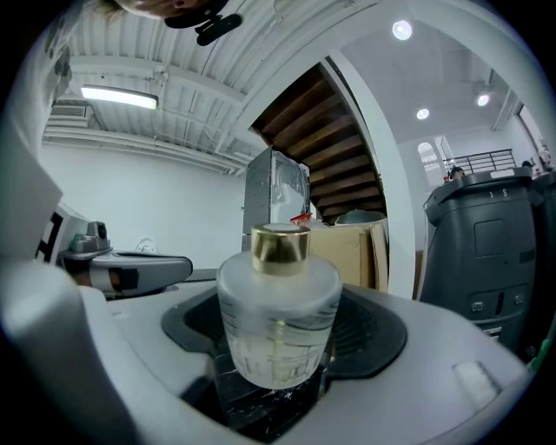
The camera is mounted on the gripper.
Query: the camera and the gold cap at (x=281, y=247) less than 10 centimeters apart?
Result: yes
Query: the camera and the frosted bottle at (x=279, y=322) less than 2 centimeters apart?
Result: no
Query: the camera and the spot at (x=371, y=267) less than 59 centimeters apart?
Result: yes
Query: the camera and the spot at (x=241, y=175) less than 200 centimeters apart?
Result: no
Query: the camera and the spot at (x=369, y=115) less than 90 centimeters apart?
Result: yes
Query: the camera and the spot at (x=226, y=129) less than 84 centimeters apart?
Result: no
